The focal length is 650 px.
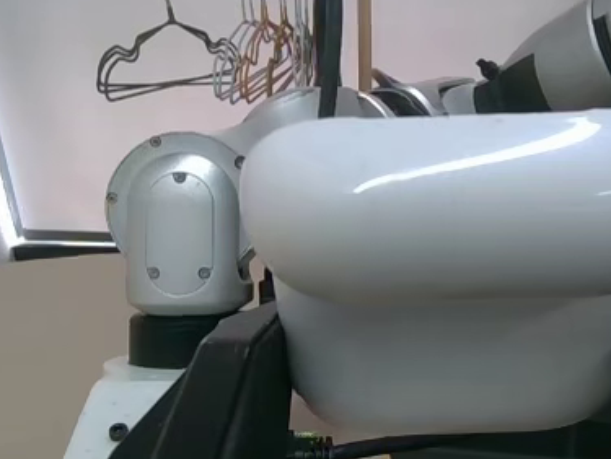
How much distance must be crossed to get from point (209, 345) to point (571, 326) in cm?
4.8

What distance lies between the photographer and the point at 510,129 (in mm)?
74

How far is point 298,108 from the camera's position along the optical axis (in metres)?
0.27

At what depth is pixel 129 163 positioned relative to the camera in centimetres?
27.5

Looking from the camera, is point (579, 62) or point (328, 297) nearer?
point (328, 297)

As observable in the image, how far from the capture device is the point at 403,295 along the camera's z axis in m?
0.08

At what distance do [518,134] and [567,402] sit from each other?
0.131ft

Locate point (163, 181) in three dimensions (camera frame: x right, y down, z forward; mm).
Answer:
(-55, -18, 264)

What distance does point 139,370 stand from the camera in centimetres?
27.1

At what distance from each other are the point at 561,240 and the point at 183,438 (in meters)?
0.05

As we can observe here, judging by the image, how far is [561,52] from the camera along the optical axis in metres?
0.32

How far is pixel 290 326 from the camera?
3.59 inches

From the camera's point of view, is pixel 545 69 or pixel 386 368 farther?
pixel 545 69

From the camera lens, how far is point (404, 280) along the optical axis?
74 mm

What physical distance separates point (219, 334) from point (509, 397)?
0.04 meters

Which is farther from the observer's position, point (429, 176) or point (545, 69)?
point (545, 69)

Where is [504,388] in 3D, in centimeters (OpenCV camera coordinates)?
(2.8, 2.3, 8.7)

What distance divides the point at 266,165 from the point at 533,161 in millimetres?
31

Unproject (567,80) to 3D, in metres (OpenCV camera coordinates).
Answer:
(0.134, -0.076, 0.320)

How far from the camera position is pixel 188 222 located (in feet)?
0.87
